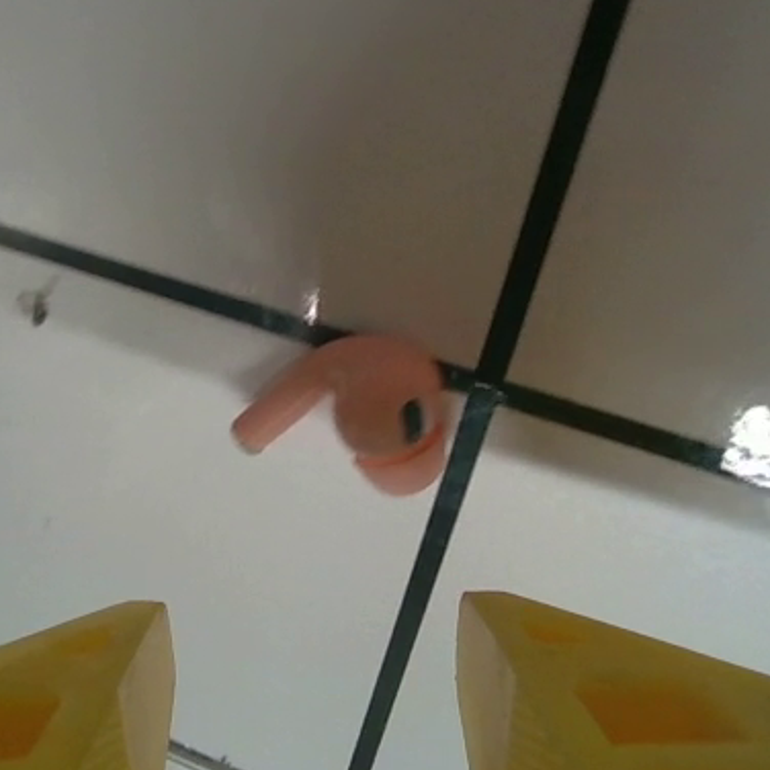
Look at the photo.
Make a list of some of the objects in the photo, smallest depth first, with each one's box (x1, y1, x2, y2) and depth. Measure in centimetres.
- pink wireless earbud: [231, 336, 446, 496], 10.3 cm
- small dead insect: [16, 276, 57, 328], 13.0 cm

